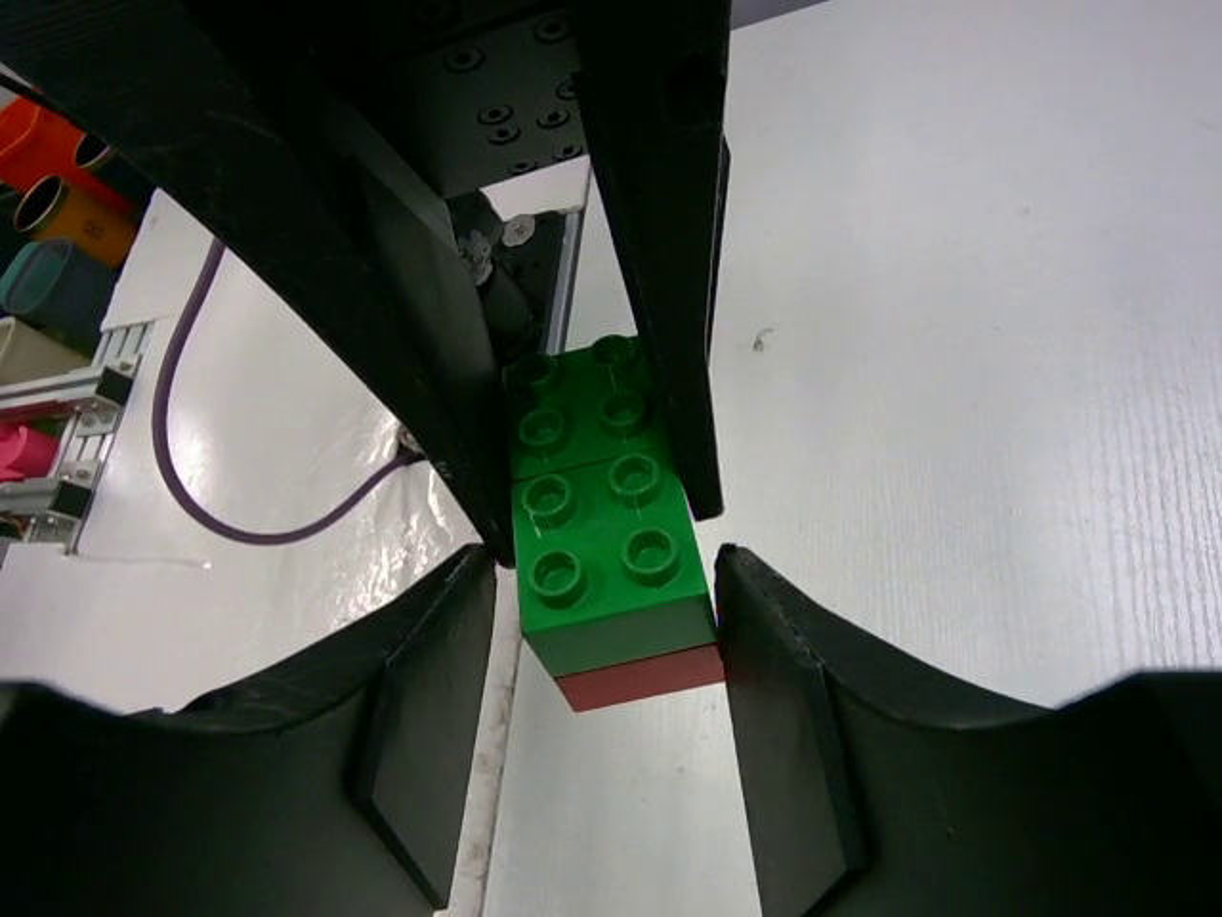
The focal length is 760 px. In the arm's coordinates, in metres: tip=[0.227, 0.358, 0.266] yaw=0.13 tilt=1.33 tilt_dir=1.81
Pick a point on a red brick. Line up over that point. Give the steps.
Red brick: at (646, 675)
Where the gripper would land: (604, 560)
Gap right in the picture: about 0.008 m
Gap up in the picture: about -0.022 m
Picture right, in the arm's axes = (cos(yaw), sin(yaw)) = (cos(0.13), sin(0.13)) = (0.992, 0.130)
Picture up, in the arm's axes = (-sin(yaw), cos(yaw)) = (-0.130, 0.992)
Move = gap right * picture right + gap up * picture up = 0.008 * (0.992, 0.130) + (-0.022) * (-0.130, 0.992) = (0.011, -0.021) m
Goal = tip + move = (0.227, 0.358) + (0.011, -0.021) = (0.238, 0.337) m
Length of the move = sqrt(0.011^2 + (-0.021)^2) = 0.024 m
Lined up before moving (within 0.02 m)? 0.024 >= 0.02, so no
